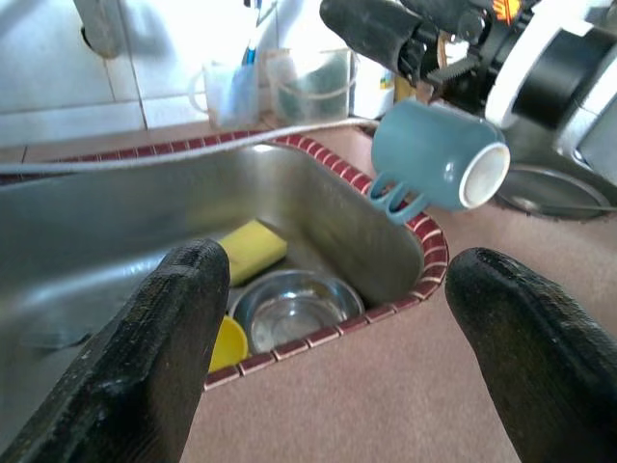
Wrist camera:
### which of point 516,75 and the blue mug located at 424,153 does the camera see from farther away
The blue mug located at 424,153.

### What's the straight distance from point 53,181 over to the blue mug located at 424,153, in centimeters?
Approx. 37 centimeters.

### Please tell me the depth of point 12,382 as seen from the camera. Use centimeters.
Approx. 37 centimeters.

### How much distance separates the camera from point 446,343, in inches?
Approx. 9 inches.

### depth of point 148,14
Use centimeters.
Approx. 45 centimeters.

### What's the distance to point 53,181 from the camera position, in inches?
Approx. 16 inches.

